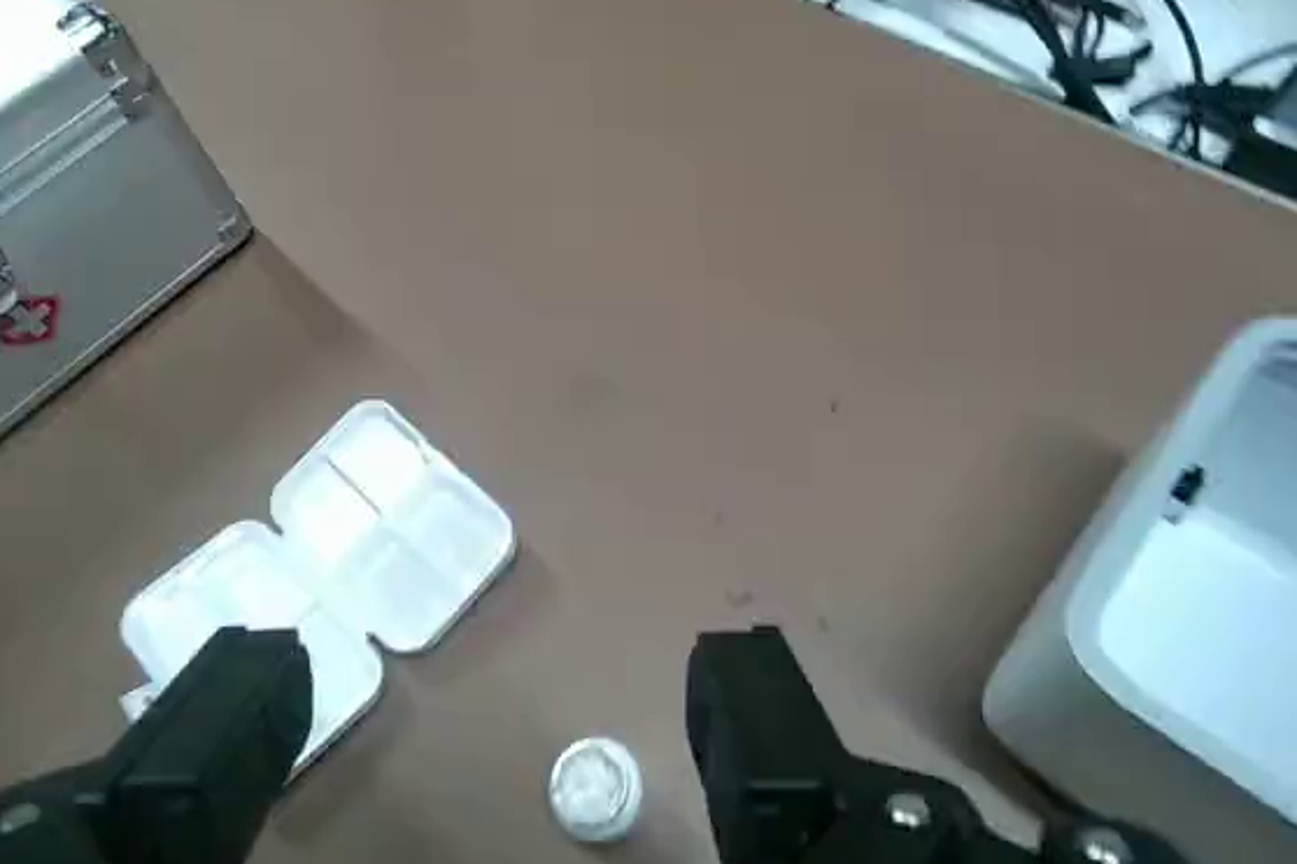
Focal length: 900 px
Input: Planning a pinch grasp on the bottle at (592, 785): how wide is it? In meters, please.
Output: 0.033 meters.
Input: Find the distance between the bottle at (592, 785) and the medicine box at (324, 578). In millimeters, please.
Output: 155 millimeters.
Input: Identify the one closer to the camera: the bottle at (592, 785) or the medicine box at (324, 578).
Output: The bottle.
